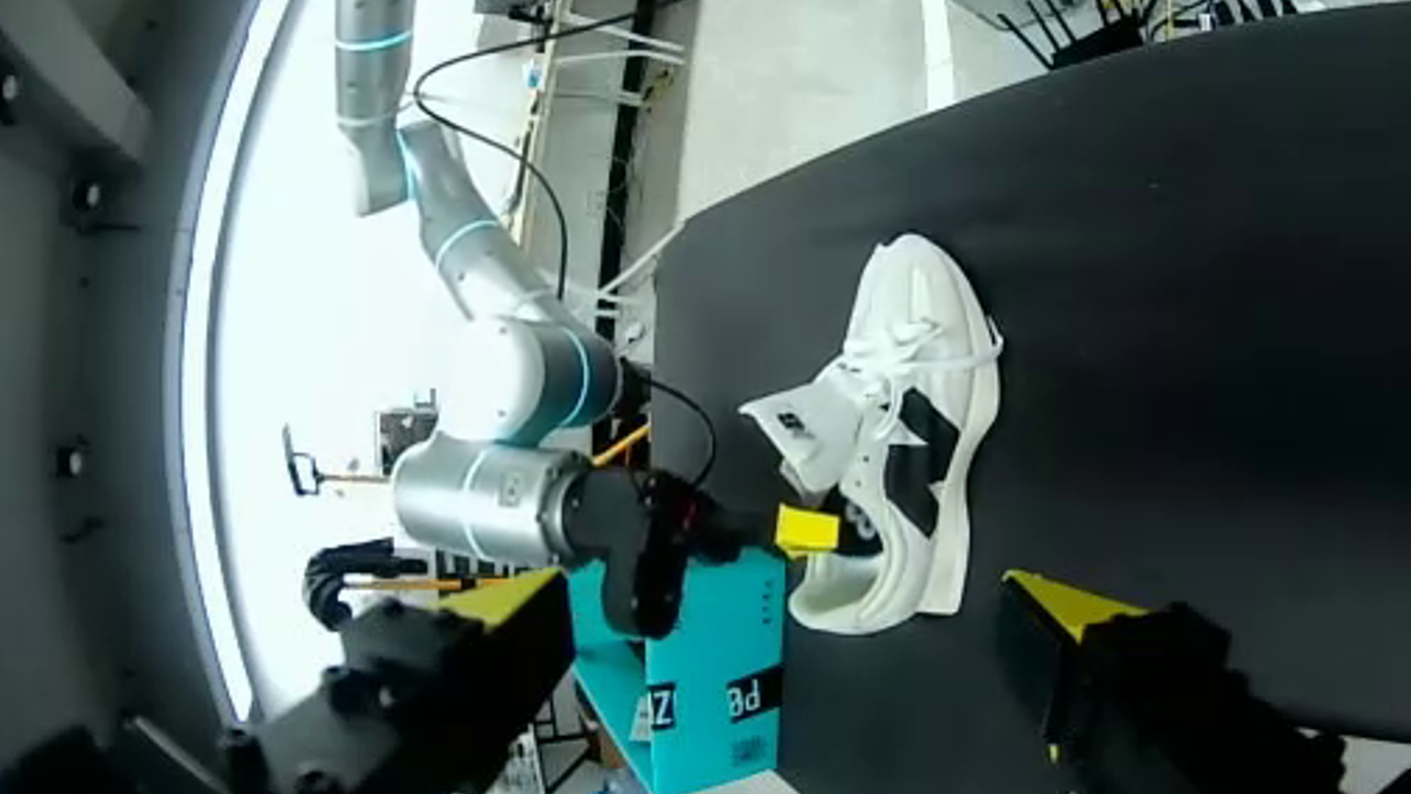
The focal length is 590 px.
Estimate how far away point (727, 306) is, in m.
0.722
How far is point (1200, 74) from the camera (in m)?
0.252
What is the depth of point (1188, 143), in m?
0.266
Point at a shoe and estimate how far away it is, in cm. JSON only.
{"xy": [903, 409], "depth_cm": 37.8}
